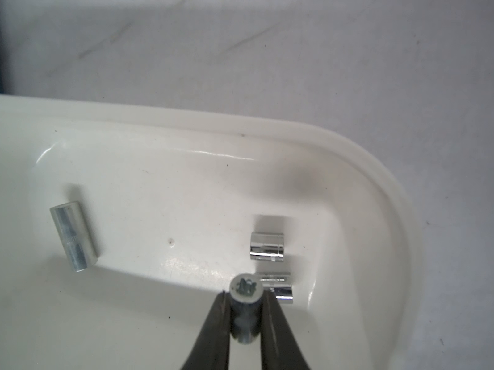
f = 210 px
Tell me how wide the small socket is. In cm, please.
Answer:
Approx. 1.2 cm
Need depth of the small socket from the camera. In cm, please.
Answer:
Approx. 7.9 cm
